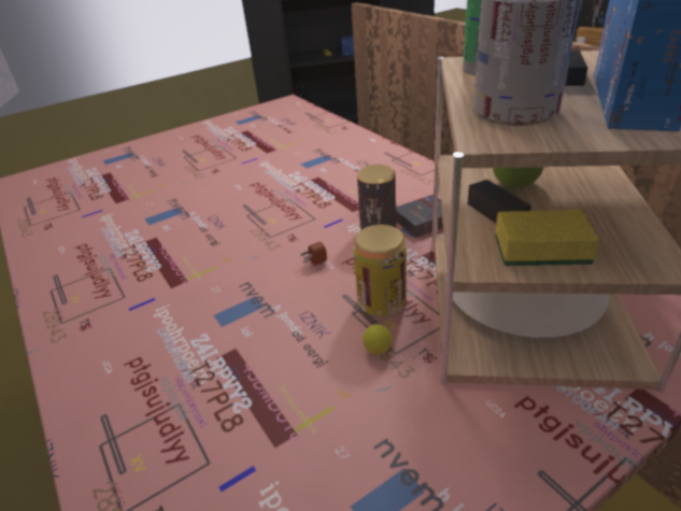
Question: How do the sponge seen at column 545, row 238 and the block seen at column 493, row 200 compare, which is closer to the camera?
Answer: the sponge

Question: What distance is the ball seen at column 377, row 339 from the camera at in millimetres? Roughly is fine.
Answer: 664 millimeters

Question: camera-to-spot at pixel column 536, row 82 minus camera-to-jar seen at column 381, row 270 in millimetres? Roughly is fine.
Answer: -220 millimeters

